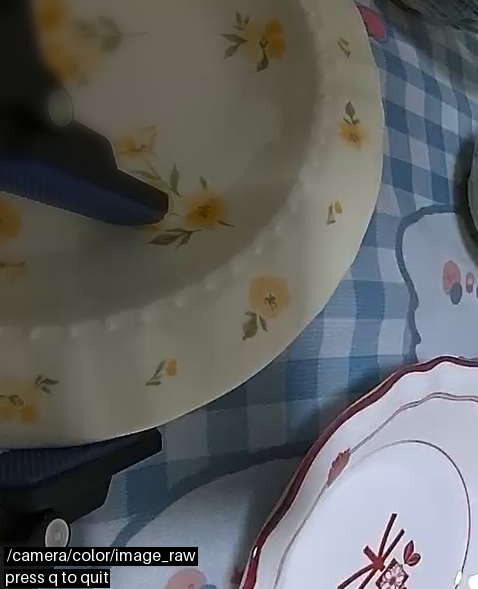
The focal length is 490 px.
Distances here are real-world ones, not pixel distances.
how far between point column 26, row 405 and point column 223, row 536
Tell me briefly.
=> Somewhere around 9cm.
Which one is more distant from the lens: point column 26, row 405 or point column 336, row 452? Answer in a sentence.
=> Point column 336, row 452 is more distant.
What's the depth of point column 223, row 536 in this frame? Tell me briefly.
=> 14cm.
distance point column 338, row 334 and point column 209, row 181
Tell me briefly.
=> Approximately 7cm.
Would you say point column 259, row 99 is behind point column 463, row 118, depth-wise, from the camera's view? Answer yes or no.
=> No
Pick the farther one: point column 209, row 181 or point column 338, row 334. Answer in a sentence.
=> Point column 338, row 334 lies farther out.
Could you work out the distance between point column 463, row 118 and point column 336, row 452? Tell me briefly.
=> Approximately 20cm.
